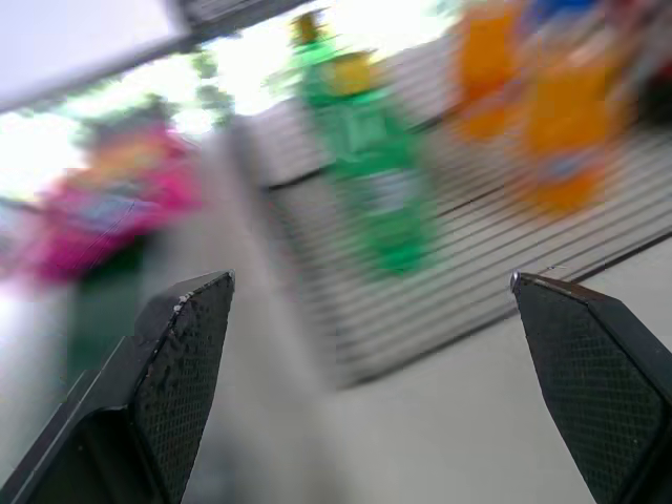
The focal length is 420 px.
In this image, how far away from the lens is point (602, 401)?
69mm

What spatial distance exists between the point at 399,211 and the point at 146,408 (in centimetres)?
25.5

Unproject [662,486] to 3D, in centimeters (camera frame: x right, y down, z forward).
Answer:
(4.6, 3.3, 5.7)

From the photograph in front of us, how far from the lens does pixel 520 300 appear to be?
10.0cm

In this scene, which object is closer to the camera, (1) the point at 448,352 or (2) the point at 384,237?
(1) the point at 448,352

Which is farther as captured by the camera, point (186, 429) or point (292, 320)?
point (292, 320)

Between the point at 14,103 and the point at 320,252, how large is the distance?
62.7cm

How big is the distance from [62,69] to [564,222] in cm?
73.2

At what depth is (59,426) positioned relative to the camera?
55 millimetres

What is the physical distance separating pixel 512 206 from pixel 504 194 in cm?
1.6

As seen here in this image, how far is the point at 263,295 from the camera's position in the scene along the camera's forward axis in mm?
349

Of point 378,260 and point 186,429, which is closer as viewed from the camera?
point 186,429

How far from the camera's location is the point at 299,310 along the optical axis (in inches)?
12.73

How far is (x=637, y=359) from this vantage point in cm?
6.2

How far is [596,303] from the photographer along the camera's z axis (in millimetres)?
74

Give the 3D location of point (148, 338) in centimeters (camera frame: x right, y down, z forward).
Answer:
(-3.0, 1.4, 6.6)

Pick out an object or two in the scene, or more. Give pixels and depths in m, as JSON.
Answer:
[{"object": "green bottle", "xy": [378, 173], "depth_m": 0.281}]

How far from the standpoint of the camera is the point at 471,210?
1.100ft
